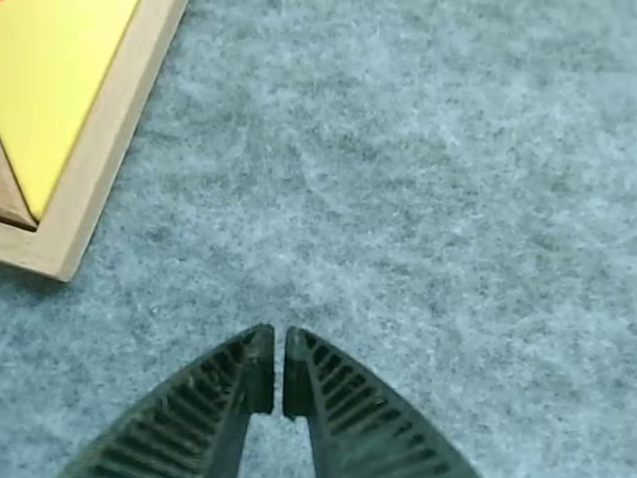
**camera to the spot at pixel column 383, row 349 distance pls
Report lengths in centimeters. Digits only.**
14.4

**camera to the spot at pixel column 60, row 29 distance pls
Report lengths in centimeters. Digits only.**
15.6

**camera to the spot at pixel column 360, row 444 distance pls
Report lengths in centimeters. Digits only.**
8.8

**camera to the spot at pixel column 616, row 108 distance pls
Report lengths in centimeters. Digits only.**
16.1

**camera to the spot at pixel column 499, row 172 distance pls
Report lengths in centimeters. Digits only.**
15.5

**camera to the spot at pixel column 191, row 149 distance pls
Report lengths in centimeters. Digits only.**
15.7

